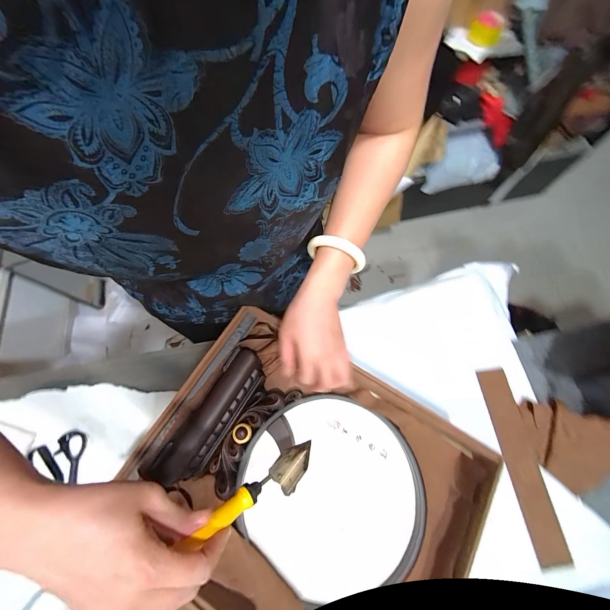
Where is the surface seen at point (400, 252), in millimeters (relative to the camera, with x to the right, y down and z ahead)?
(583, -322, 1661)

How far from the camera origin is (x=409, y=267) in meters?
1.58

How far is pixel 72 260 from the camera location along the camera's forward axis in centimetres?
19.5

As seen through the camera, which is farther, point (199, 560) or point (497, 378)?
point (497, 378)

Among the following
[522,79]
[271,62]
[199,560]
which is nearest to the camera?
[271,62]

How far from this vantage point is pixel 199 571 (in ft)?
0.66

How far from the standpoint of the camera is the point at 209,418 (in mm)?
412

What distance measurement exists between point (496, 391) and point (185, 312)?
24.84 inches

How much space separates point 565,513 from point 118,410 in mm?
819

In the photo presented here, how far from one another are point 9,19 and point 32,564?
0.29m

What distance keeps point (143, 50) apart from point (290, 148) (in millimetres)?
92

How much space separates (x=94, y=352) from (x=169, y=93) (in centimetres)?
158.3

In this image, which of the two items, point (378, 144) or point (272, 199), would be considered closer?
point (272, 199)

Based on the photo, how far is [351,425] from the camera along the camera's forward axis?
45.5cm

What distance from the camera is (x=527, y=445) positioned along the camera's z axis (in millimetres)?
518

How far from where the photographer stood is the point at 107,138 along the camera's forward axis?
0.13 meters

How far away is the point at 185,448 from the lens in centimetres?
39.3

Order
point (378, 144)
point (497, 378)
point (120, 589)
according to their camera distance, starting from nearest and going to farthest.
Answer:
point (120, 589) < point (378, 144) < point (497, 378)

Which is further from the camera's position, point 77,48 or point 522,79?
point 522,79

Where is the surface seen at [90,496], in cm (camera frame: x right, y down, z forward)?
(-15.7, 14.1, 20.0)

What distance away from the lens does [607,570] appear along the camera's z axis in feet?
1.48

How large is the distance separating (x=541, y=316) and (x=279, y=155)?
136.7 cm

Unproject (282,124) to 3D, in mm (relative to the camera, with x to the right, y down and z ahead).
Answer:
(-14, -113, 171)
